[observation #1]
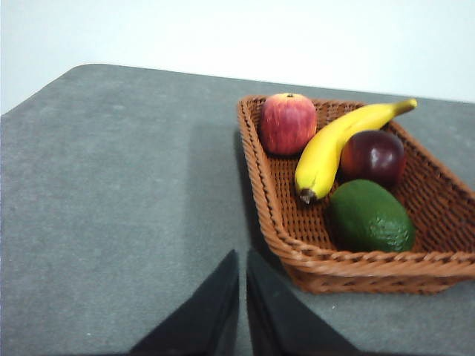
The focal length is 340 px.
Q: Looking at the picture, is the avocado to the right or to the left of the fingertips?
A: right
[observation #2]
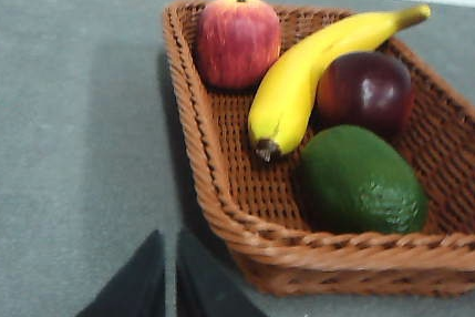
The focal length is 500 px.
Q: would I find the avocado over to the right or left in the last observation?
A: right
